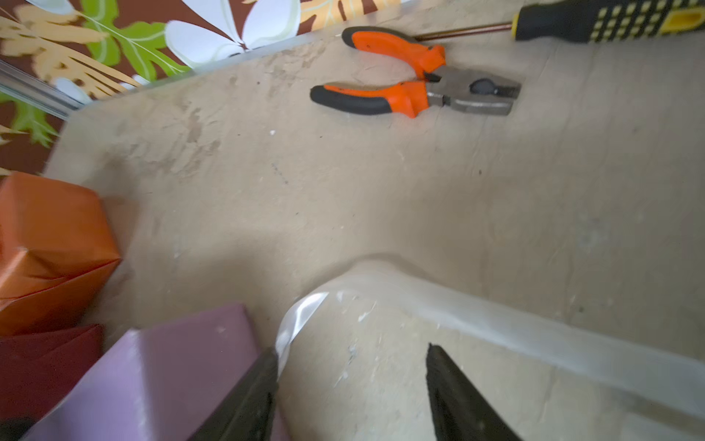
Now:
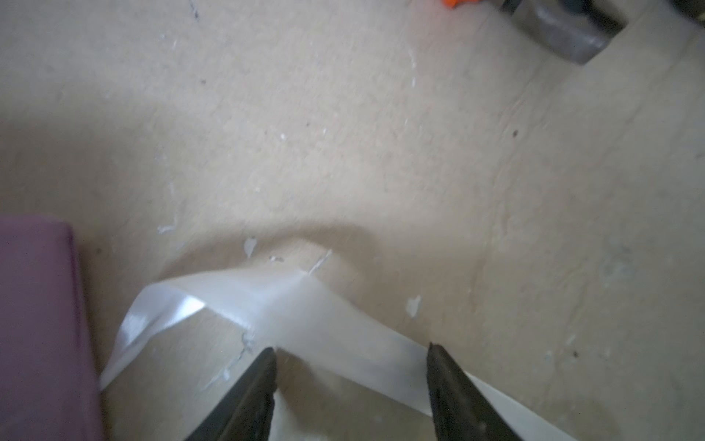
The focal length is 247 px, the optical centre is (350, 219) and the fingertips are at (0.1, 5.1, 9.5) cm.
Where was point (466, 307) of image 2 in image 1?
[482, 296]
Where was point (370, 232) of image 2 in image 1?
[405, 260]
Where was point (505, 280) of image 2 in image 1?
[505, 270]
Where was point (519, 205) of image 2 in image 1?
[498, 217]
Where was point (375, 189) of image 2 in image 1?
[401, 239]
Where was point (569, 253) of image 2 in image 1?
[549, 237]
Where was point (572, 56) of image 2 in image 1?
[499, 113]
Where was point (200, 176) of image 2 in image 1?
[306, 263]
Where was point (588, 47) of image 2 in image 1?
[500, 109]
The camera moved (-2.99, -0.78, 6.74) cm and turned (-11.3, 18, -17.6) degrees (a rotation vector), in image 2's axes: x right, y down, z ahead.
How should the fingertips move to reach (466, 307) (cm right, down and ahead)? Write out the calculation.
Same point in image 1: (482, 296)
Lens distortion: small
Without the rotation = (482, 296) rotated by (11.3, -18, 17.6) degrees = (373, 261)
Parallax in x = 373 - 466 = -93 px
Pixels from centre = 373 - 350 = 23 px
Depth = (focal length * move right - pixels from centre * move ahead) / parallax = (247 * (-2.99) - 23 * 6.74) / (-93) = (-738.53 - 155.02) / (-93) = -893.55 / (-93) = 9.6 cm
Right of the camera: about 4.5 cm
Down from the camera: about 3.2 cm
Offset = (right, down, depth) - fingertips = (4.5, 3.2, 9.6) - (0.1, 5.1, 9.5) = (4.4, -1.9, 0.1) cm
Between the fingers? maybe
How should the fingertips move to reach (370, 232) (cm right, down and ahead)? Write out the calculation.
Same point in image 1: (405, 260)
Lens distortion: small
Without the rotation = (405, 260) rotated by (11.3, -18, 17.6) degrees = (320, 214)
Parallax in x = 320 - 370 = -50 px
Pixels from centre = 320 - 350 = -30 px
Depth = (focal length * move right - pixels from centre * move ahead) / parallax = (247 * (-2.99) - (-30) * 6.74) / (-50) = (-738.53 - (-202.2)) / (-50) = -536.33 / (-50) = 10.7 cm
Right of the camera = (x - centre x) * depth / focal length = (370 - 350) * 10.7 / 247 = 0.9 cm
Down from the camera = (y - centre y) * depth / focal length = (232 - 219) * 10.7 / 247 = 0.6 cm
Offset = (right, down, depth) - fingertips = (0.9, 0.6, 10.7) - (0.1, 5.1, 9.5) = (0.8, -4.5, 1.2) cm
Between the fingers? no
